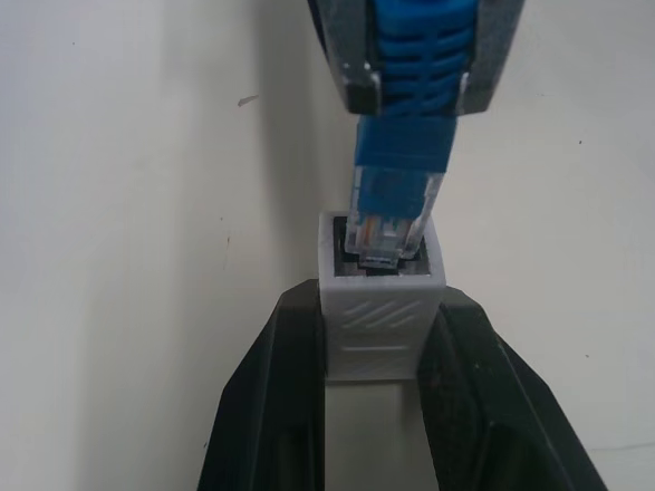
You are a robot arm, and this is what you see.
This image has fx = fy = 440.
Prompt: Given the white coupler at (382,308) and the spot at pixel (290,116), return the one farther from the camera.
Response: The spot at pixel (290,116), it's more distant.

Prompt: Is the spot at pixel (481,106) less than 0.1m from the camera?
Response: Yes

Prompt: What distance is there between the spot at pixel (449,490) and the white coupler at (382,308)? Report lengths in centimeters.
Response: Roughly 3.2cm in a straight line.

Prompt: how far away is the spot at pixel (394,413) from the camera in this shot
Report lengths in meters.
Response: Estimated at 0.092m.

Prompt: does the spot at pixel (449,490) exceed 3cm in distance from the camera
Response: Yes

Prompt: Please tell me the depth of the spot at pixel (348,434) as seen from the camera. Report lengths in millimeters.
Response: The camera is 91mm from the spot at pixel (348,434).

